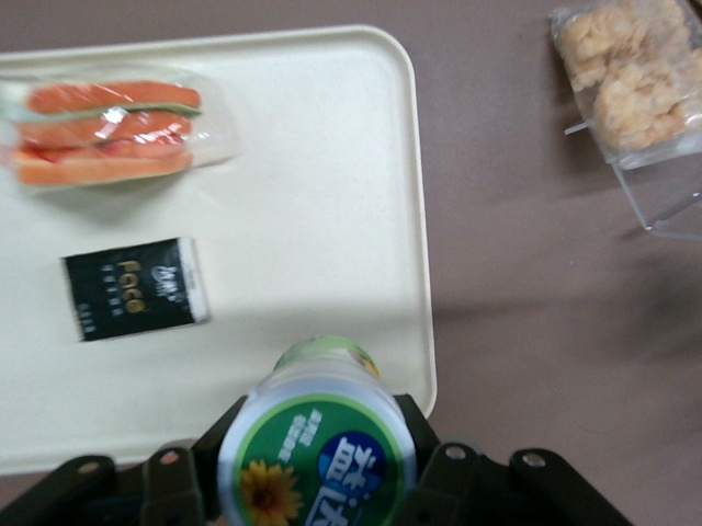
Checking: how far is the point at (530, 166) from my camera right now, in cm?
27.8 centimeters.

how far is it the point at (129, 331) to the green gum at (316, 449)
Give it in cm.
19.0 centimeters.

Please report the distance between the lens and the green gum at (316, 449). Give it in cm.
11.4 centimeters.

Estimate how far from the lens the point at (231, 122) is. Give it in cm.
27.1 centimeters.

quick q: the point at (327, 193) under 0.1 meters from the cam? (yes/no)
No.

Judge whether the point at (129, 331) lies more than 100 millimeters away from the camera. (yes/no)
Yes.

